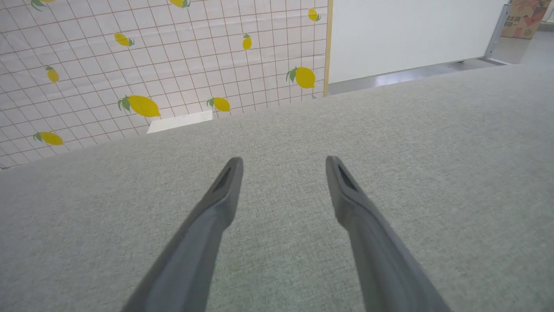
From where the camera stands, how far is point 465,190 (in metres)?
0.167

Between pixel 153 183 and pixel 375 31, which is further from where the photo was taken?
pixel 375 31

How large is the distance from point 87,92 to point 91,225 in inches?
27.71

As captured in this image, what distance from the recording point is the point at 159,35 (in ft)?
2.046

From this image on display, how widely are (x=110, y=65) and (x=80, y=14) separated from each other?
0.141 metres

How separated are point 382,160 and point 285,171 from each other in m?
0.093

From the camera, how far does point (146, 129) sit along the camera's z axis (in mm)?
777

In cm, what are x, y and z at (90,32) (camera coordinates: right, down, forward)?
(-52.1, -32.8, 57.0)

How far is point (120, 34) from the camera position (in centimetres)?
59.4

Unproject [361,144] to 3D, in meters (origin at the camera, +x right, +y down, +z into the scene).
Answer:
(0.091, -0.006, 0.226)

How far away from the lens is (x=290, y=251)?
0.468ft

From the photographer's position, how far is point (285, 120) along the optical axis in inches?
11.17

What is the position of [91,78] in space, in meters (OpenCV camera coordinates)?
(-0.573, -0.221, 0.638)

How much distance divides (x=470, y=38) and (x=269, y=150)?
5.076ft

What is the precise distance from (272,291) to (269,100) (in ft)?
2.546

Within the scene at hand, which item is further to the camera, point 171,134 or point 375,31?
point 375,31

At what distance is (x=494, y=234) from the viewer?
13.7 centimetres

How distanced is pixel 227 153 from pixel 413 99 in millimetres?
268

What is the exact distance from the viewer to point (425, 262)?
0.424 feet

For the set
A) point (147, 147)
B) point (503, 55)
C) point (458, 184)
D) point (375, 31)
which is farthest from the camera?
point (503, 55)

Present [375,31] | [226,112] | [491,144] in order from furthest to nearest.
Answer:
1. [375,31]
2. [226,112]
3. [491,144]

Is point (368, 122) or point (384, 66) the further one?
point (384, 66)

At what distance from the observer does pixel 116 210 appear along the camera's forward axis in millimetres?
186
